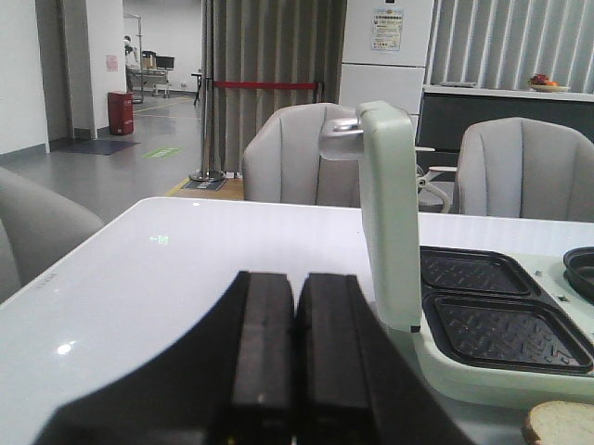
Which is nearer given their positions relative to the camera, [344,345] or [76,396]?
[344,345]

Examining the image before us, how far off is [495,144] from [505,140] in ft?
0.13

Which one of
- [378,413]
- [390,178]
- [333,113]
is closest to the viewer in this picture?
[378,413]

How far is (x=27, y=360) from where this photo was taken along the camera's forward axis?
0.43 metres

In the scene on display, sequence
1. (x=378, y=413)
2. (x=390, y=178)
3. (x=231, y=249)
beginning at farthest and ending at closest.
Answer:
(x=231, y=249), (x=390, y=178), (x=378, y=413)

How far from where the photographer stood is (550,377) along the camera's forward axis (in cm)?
35.4

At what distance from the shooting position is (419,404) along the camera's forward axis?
7.2 cm

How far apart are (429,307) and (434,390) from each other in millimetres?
78

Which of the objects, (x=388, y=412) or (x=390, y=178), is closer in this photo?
(x=388, y=412)

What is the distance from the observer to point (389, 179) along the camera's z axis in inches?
12.72

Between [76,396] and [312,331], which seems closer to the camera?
[312,331]

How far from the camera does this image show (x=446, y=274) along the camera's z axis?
54.1 centimetres

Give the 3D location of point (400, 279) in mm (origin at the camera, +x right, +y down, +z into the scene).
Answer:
(76, 56, 338)

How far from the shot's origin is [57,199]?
751 mm

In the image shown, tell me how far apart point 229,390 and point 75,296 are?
1.784ft

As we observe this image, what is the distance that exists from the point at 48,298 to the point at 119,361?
0.543 feet

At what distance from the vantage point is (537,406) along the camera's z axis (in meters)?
0.34

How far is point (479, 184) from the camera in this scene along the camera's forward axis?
1.35m

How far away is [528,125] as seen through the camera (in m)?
1.43

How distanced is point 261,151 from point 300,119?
0.18 meters

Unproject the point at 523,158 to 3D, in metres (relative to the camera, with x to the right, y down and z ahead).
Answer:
(0.692, -0.137, 1.411)

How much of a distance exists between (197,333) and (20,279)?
2.451 ft

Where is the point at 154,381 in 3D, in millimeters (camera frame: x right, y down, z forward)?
(-22, 27, 71)
